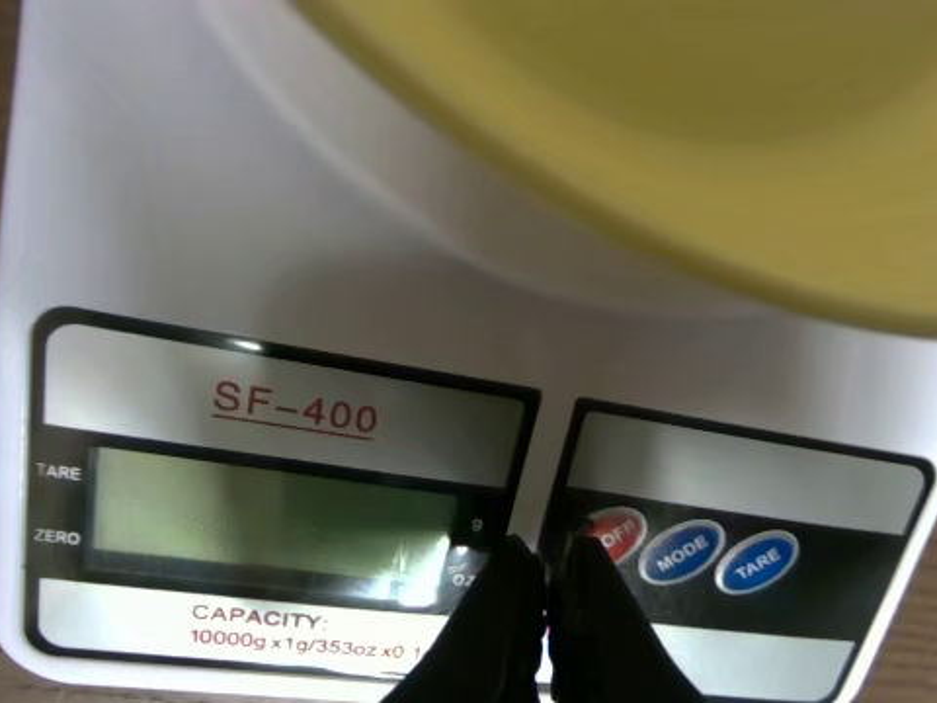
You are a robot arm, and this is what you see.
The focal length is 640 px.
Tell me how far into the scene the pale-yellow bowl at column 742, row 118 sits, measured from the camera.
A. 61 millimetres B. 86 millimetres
B. 86 millimetres

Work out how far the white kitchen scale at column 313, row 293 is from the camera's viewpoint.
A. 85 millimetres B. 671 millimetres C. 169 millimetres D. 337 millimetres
A. 85 millimetres

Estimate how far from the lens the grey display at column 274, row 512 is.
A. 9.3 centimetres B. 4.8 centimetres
A. 9.3 centimetres

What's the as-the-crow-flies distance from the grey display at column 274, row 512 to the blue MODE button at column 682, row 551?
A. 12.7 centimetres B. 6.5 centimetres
B. 6.5 centimetres

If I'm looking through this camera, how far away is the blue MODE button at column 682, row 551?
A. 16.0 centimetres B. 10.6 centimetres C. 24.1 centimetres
B. 10.6 centimetres

